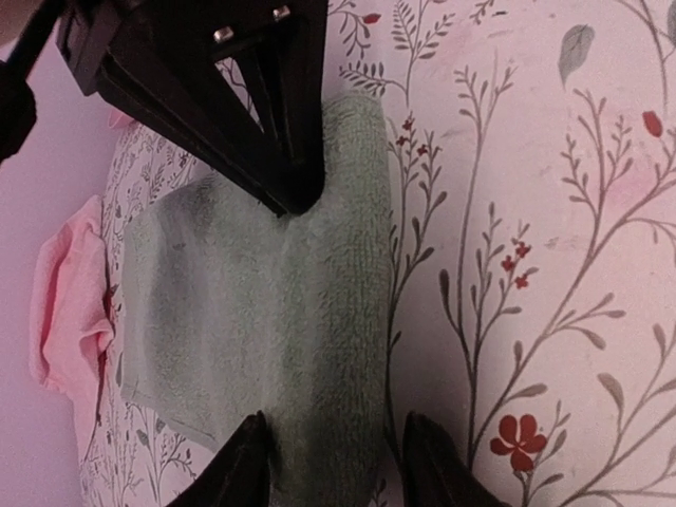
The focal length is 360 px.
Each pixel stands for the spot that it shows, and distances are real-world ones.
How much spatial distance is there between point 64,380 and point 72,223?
0.217m

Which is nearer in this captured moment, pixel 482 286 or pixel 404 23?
pixel 482 286

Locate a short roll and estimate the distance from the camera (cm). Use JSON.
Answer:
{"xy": [350, 265], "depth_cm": 10.8}

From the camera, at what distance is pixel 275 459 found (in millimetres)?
95

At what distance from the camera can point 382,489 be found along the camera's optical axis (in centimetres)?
9.6

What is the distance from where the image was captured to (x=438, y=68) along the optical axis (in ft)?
0.385

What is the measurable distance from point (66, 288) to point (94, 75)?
0.413m

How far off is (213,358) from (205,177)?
8.7 centimetres

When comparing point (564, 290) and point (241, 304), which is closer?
point (564, 290)

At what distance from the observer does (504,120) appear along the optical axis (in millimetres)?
98

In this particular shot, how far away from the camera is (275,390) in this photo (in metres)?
0.105

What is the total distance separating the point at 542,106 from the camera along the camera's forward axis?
9.0 cm

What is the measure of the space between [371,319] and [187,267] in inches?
4.14

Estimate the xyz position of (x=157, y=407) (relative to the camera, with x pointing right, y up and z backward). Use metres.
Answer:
(-0.099, -0.089, -0.172)

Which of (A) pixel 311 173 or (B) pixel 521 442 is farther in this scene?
(A) pixel 311 173

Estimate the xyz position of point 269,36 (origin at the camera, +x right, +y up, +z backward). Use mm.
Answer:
(-21, 67, -100)

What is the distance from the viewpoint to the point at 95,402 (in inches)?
11.57

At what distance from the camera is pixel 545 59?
0.298 ft
